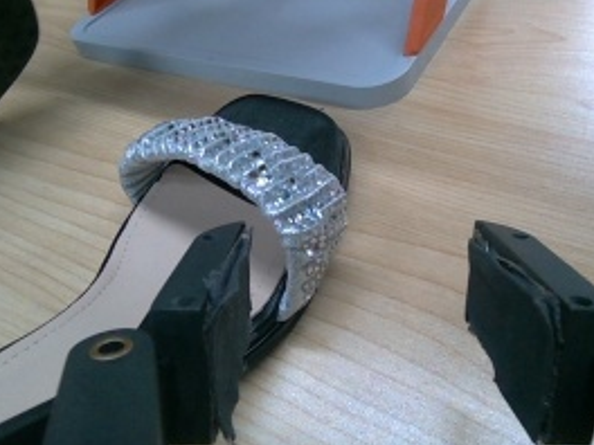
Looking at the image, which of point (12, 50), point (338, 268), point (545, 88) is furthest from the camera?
point (12, 50)

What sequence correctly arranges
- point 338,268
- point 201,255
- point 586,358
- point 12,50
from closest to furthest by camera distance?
point 586,358 < point 201,255 < point 338,268 < point 12,50

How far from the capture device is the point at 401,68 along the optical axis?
0.23m

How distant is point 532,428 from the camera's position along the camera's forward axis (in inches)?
3.00

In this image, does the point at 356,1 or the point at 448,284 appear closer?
the point at 448,284

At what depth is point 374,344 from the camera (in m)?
0.15

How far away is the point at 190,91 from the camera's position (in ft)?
0.91

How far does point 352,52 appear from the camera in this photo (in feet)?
0.83

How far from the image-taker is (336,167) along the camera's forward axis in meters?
0.19

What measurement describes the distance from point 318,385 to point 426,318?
4.1 centimetres

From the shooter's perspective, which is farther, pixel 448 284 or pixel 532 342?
pixel 448 284

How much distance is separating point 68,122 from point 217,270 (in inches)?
9.33

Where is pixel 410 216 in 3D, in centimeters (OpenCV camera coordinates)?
(4.4, -0.2, 18.6)

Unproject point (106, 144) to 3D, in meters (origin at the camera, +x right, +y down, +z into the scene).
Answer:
(-0.098, -0.040, 0.258)

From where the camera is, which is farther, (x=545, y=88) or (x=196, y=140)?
(x=545, y=88)

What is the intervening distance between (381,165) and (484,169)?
0.04 meters

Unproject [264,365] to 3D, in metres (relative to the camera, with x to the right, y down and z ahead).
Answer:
(-0.010, 0.046, 0.159)

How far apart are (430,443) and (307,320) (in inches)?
2.17

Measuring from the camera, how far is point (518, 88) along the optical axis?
0.22 metres

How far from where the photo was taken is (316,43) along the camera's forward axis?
0.27 m

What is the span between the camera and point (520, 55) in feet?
0.78

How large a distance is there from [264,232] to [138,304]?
0.05 meters

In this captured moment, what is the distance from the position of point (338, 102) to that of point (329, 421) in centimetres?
15.1
